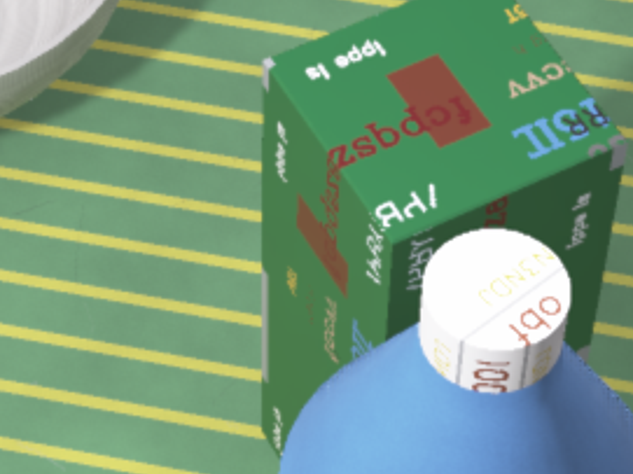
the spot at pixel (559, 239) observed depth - 71.4 centimeters
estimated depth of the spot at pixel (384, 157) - 68.8 centimeters
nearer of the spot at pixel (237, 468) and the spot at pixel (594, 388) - the spot at pixel (594, 388)
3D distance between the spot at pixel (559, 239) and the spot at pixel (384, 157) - 6.1 centimeters
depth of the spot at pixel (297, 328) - 77.8 centimeters
